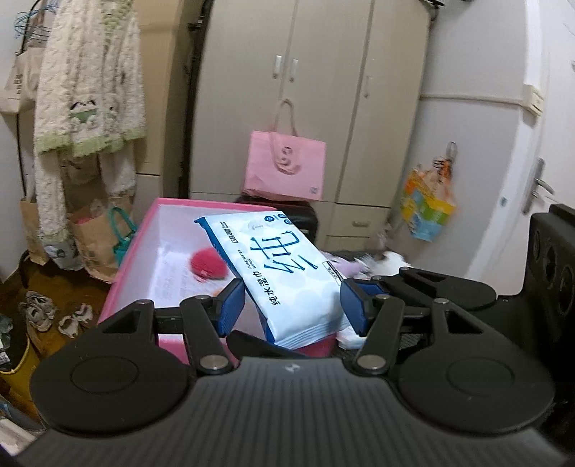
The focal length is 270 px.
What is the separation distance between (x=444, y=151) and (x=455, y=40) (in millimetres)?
572

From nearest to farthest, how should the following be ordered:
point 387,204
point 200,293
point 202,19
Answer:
point 200,293
point 202,19
point 387,204

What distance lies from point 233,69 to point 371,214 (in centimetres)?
99.0

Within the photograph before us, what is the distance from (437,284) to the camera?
16.2 centimetres

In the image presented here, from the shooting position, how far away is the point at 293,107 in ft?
3.526

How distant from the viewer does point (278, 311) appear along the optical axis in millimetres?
143

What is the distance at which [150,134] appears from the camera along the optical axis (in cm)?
108.7

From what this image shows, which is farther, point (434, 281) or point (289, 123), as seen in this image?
point (289, 123)

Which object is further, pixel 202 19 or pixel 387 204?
pixel 387 204

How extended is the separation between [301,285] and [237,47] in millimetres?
1090

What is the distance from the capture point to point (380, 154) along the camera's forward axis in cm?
125.6

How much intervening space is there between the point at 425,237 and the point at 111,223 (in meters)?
1.300

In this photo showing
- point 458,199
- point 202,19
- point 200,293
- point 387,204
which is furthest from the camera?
point 387,204

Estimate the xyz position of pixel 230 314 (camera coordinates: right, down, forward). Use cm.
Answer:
(-2.8, 4.2, 11.6)

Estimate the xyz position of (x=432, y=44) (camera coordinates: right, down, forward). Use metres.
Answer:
(0.750, -0.943, 1.039)

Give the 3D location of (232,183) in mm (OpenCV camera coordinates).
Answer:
(-258, -173, 1167)

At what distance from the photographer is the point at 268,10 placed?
33.87 inches

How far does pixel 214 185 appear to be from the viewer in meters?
1.153

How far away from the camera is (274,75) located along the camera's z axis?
1000mm

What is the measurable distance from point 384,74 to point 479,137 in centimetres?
54.2

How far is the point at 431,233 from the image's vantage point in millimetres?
997

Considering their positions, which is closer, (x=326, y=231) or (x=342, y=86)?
(x=342, y=86)

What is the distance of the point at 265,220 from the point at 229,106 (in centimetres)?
97.3
